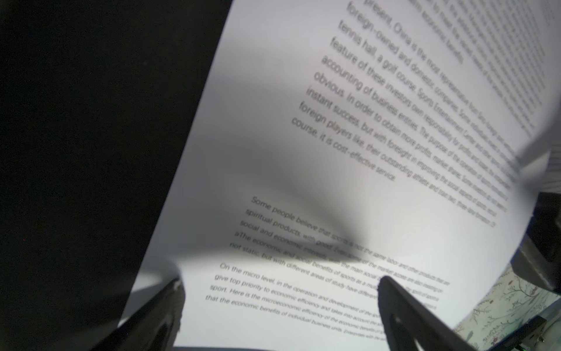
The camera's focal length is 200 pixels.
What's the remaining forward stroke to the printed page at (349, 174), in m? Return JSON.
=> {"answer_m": 0.025}
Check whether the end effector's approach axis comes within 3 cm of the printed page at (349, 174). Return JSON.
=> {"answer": false}
